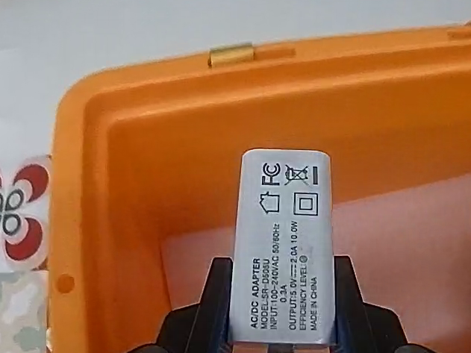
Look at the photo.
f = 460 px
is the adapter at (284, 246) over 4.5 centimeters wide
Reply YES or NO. NO.
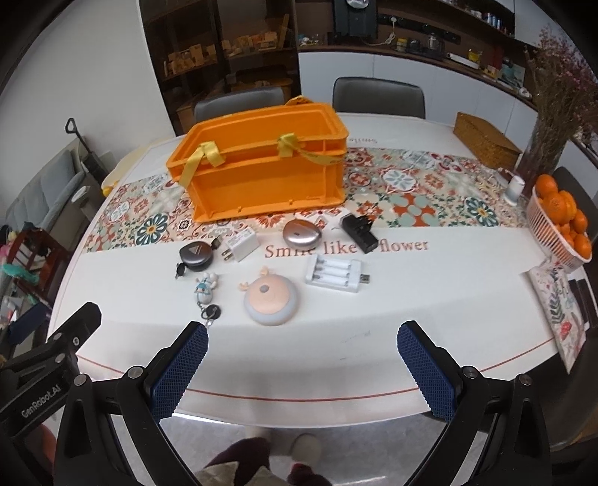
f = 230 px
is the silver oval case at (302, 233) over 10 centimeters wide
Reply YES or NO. NO.
